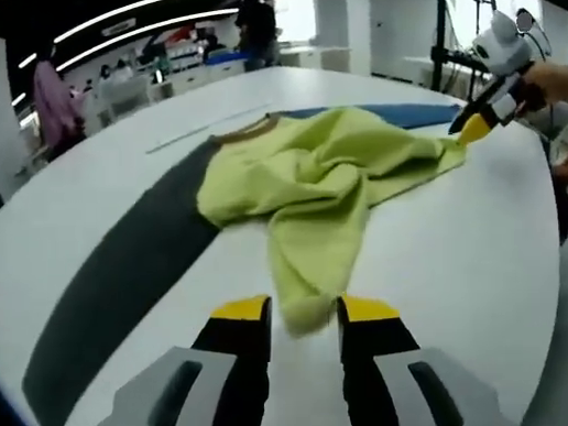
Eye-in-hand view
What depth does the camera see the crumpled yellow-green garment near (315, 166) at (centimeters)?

Roughly 21.7 cm from the viewpoint.

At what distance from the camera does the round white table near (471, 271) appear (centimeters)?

Maybe 13.0 cm.

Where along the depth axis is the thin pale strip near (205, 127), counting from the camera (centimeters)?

Roughly 41.5 cm.

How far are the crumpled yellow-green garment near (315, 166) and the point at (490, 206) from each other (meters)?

I'd say 0.192 m.

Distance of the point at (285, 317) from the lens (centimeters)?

Roughly 13.3 cm.

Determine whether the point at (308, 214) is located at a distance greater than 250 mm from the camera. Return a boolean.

false

